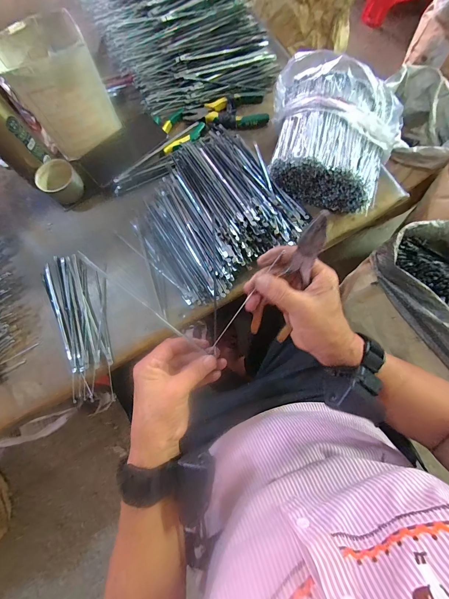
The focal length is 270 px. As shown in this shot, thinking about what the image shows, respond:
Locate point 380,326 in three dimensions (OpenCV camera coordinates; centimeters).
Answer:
(33.8, 5.8, 59.4)

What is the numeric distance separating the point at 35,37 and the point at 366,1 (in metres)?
1.76

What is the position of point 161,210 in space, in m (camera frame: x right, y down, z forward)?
(-0.107, -0.150, 0.462)

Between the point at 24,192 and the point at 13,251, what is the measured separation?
0.376 feet

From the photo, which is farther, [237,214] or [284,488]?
[237,214]

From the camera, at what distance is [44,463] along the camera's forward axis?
2.998 feet

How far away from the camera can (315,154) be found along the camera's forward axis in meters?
0.40

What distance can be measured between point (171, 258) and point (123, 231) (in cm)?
10.1

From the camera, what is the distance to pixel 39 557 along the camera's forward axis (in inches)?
36.04

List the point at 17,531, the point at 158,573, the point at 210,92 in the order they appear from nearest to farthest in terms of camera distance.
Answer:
1. the point at 158,573
2. the point at 210,92
3. the point at 17,531

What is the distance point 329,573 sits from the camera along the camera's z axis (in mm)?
191

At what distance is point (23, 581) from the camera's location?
0.90 meters

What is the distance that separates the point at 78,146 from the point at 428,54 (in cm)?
160.7

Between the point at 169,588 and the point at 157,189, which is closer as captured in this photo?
the point at 169,588

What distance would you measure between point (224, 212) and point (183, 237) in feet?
0.28

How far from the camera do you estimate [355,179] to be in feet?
1.31

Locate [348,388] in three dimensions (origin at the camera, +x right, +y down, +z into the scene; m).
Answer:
(0.116, 0.083, 0.255)

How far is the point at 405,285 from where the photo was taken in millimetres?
528

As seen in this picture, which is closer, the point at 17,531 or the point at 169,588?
the point at 169,588

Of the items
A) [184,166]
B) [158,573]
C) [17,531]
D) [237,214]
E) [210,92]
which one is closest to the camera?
[158,573]

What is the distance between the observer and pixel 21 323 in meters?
0.44

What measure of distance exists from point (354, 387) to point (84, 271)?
1.406 feet

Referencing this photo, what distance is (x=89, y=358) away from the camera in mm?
422
